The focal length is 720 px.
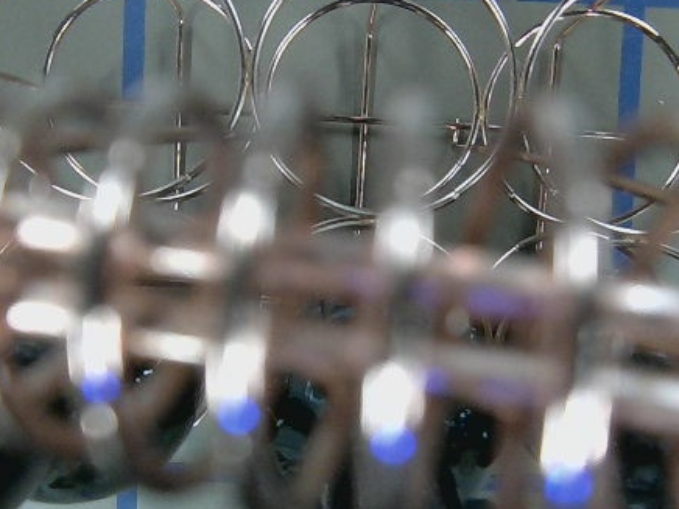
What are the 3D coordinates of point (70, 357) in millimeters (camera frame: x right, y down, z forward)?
(-36, 14, 96)

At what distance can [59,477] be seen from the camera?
0.175 m

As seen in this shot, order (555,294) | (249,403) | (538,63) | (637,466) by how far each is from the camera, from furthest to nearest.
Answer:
(538,63)
(637,466)
(249,403)
(555,294)

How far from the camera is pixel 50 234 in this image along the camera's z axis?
0.291 feet

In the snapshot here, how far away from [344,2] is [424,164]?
82 millimetres

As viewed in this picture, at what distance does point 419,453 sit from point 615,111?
262mm

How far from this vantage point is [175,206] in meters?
0.346

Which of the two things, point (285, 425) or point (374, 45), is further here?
point (374, 45)

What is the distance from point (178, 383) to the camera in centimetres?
19.0

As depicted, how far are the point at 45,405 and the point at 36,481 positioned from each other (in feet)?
0.052

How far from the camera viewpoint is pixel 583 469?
3.40 inches

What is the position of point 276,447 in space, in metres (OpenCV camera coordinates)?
(-0.017, 0.051, 0.190)

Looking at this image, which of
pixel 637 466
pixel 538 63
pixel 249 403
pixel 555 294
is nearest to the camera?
pixel 555 294

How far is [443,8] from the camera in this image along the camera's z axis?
0.342 meters

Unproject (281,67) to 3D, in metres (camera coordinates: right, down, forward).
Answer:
(-0.028, -0.088, 0.343)

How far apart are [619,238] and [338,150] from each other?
0.141 m

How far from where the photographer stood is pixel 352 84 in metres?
0.343

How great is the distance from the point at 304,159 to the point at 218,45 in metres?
0.067

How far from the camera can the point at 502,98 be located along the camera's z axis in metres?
0.342

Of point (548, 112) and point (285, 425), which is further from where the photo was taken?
point (548, 112)

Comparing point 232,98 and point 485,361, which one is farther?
point 232,98

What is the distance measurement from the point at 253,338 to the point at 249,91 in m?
0.266

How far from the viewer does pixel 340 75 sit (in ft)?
1.126
